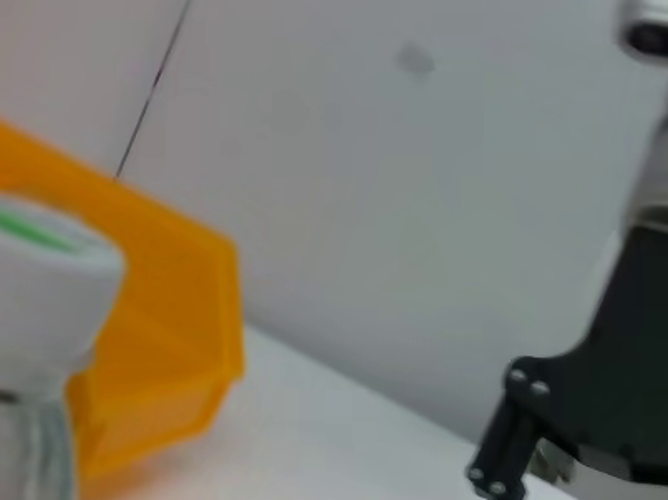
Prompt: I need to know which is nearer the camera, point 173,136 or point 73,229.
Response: Of the two, point 173,136 and point 73,229, the one nearest the camera is point 73,229.

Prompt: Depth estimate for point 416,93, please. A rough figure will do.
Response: Relative to the camera, point 416,93 sits at a depth of 33 inches.

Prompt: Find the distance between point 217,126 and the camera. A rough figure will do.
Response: The camera sees point 217,126 at a depth of 34 inches.

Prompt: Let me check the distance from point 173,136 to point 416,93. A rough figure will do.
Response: Point 416,93 lies at a distance from point 173,136 of about 8 inches.

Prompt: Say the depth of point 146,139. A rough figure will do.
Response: The camera is separated from point 146,139 by 34 inches.

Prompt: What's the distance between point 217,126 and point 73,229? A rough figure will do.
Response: distance from point 217,126 to point 73,229 is roughly 27 inches

